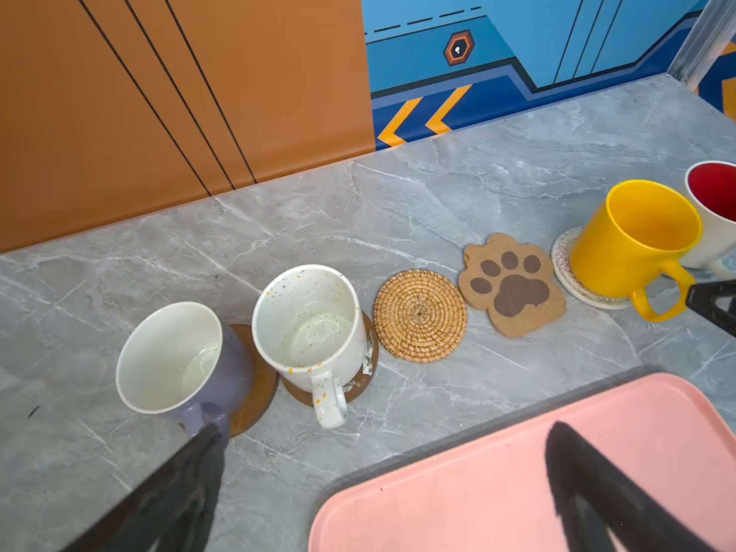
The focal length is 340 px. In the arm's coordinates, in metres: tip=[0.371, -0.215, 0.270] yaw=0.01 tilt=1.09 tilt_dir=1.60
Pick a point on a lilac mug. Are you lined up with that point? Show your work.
Lilac mug: at (179, 358)
Spot straight below the gripper: (395, 489)
Error right in the image ≈ -0.213 m
Error up in the image ≈ 0.103 m
Image right, in the arm's axes = (cos(yaw), sin(yaw)) = (cos(0.01), sin(0.01)) = (1.000, 0.010)
Image up, in the arm's axes = (-sin(yaw), cos(yaw)) = (-0.010, 1.000)
Move = error right × image right + error up × image up = -0.213 × (1.000, 0.010) + 0.103 × (-0.010, 1.000) = (-0.214, 0.101) m
New position = tip + move = (0.371, -0.215) + (-0.214, 0.101) = (0.157, -0.114) m
Distance to move = √((-0.214)² + 0.101²) = 0.237 m
Lined up (within 0.02 m)? 0.237 ≥ 0.02, so no
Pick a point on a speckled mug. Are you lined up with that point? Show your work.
Speckled mug: at (307, 323)
Spot straight below the gripper: (395, 489)
Error right in the image ≈ -0.093 m
Error up in the image ≈ 0.142 m
Image right, in the arm's axes = (cos(yaw), sin(yaw)) = (cos(0.01), sin(0.01)) = (1.000, 0.010)
Image up, in the arm's axes = (-sin(yaw), cos(yaw)) = (-0.010, 1.000)
Move = error right × image right + error up × image up = -0.093 × (1.000, 0.010) + 0.142 × (-0.010, 1.000) = (-0.094, 0.141) m
New position = tip + move = (0.371, -0.215) + (-0.094, 0.141) = (0.277, -0.074) m
Distance to move = √((-0.094)² + 0.141²) = 0.169 m
Lined up (within 0.02 m)? 0.169 ≥ 0.02, so no
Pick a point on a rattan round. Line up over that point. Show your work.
Rattan round: at (420, 316)
Spot straight below the gripper: (395, 489)
Error right in the image ≈ 0.033 m
Error up in the image ≈ 0.153 m
Image right, in the arm's axes = (cos(yaw), sin(yaw)) = (cos(0.01), sin(0.01)) = (1.000, 0.010)
Image up, in the arm's axes = (-sin(yaw), cos(yaw)) = (-0.010, 1.000)
Move = error right × image right + error up × image up = 0.033 × (1.000, 0.010) + 0.153 × (-0.010, 1.000) = (0.031, 0.153) m
New position = tip + move = (0.371, -0.215) + (0.031, 0.153) = (0.402, -0.062) m
Distance to move = √(0.031² + 0.153²) = 0.156 m
Lined up to begin with (within 0.02 m)? 0.156 ≥ 0.02, so no
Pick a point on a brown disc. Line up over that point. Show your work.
Brown disc: at (256, 388)
Spot straight below the gripper: (395, 489)
Error right in the image ≈ -0.139 m
Error up in the image ≈ 0.081 m
Image right, in the arm's axes = (cos(yaw), sin(yaw)) = (cos(0.01), sin(0.01)) = (1.000, 0.010)
Image up, in the arm's axes = (-sin(yaw), cos(yaw)) = (-0.010, 1.000)
Move = error right × image right + error up × image up = -0.139 × (1.000, 0.010) + 0.081 × (-0.010, 1.000) = (-0.140, 0.080) m
New position = tip + move = (0.371, -0.215) + (-0.140, 0.080) = (0.231, -0.135) m
Distance to move = √((-0.140)² + 0.080²) = 0.161 m
Lined up to begin with (within 0.02 m)? 0.161 ≥ 0.02, so no
